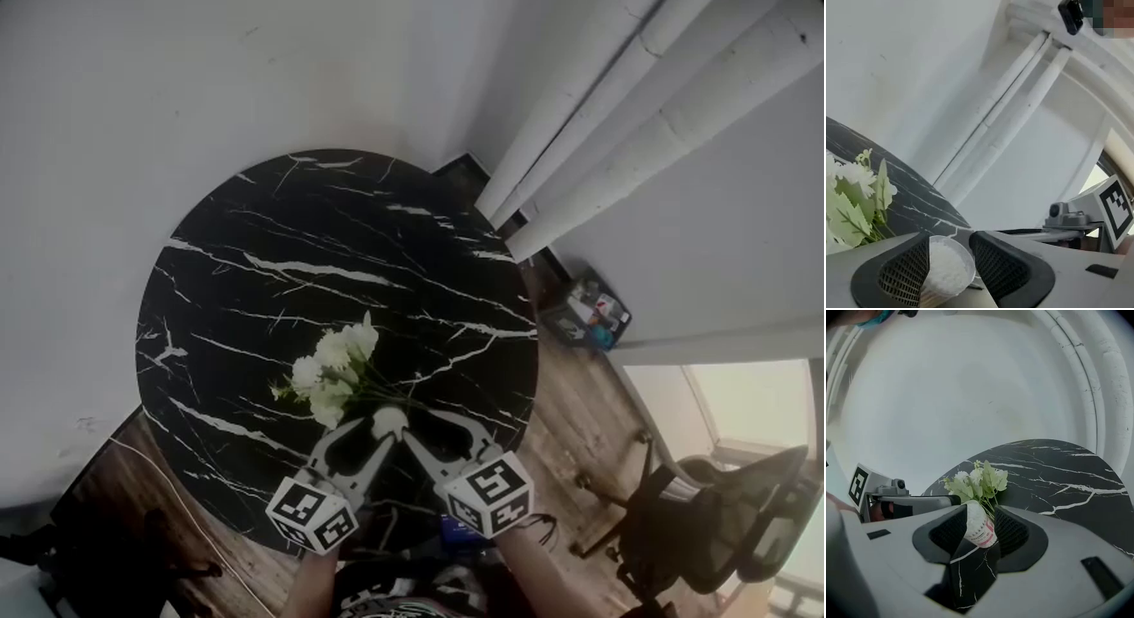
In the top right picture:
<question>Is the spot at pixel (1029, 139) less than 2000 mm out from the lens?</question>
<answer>yes</answer>
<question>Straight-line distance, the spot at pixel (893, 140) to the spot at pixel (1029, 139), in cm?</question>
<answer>85 cm</answer>
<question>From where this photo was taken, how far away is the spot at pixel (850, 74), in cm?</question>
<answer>28 cm</answer>
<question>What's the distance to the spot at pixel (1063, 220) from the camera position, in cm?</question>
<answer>15 cm</answer>
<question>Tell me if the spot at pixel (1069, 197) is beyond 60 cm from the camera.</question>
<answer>yes</answer>
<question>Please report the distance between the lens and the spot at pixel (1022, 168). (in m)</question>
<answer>0.88 m</answer>
